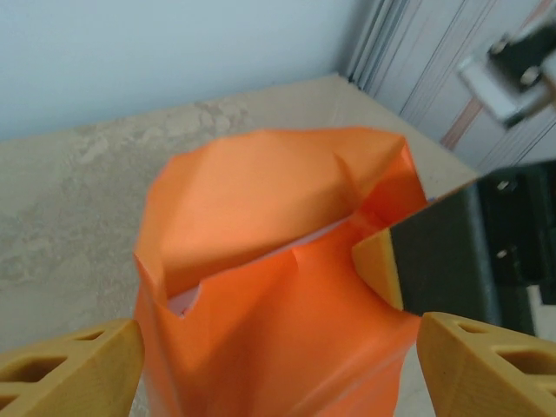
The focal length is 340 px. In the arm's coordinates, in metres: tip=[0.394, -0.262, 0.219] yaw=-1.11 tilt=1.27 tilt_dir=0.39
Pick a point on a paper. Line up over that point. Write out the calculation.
Paper: at (287, 330)
Spot straight below the gripper: (252, 379)
Gap right in the image ≈ 0.013 m
Gap up in the image ≈ 0.019 m
Image right, in the arm's axes = (cos(yaw), sin(yaw)) = (cos(-1.11), sin(-1.11)) = (0.445, -0.896)
Image up, in the arm's axes = (-sin(yaw), cos(yaw)) = (0.896, 0.445)
Move = gap right × image right + gap up × image up = 0.013 × (0.445, -0.896) + 0.019 × (0.896, 0.445) = (0.023, -0.003) m
Goal = tip + move = (0.394, -0.262) + (0.023, -0.003) = (0.417, -0.265) m
Length of the move = √(0.023² + (-0.003)²) = 0.023 m
Lined up before the move (within 0.02 m)? 0.023 ≥ 0.02, so no
